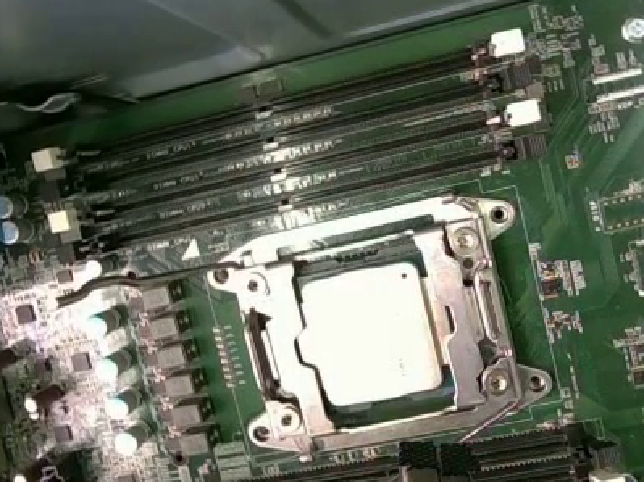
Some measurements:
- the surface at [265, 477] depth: 228 millimetres
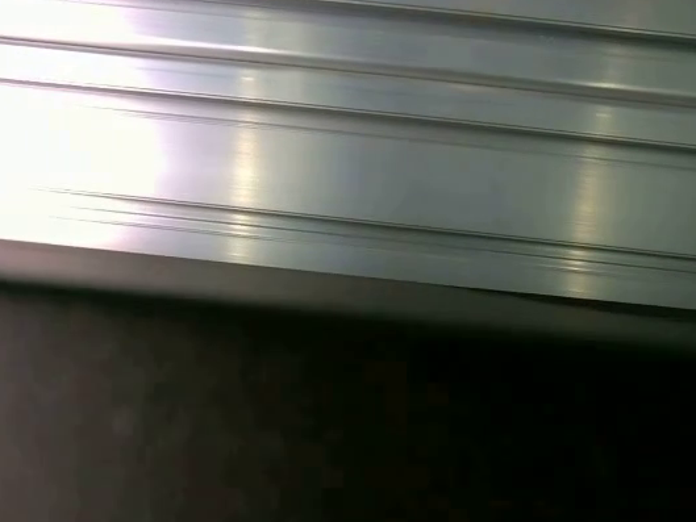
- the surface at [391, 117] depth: 197 millimetres
